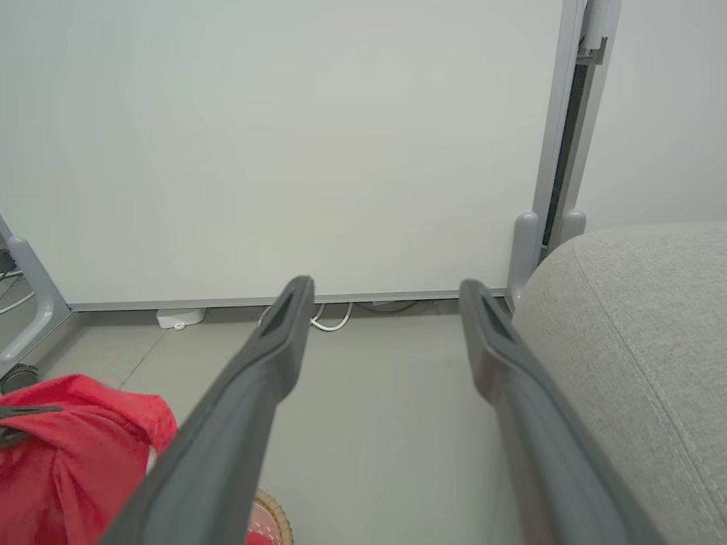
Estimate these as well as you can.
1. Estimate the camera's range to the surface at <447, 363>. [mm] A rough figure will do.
The estimated depth of the surface at <447, 363> from the camera is 680 millimetres.
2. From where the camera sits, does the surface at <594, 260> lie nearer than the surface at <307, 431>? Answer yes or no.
yes
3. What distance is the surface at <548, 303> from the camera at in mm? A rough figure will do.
Relative to the camera, the surface at <548, 303> sits at a depth of 340 millimetres.
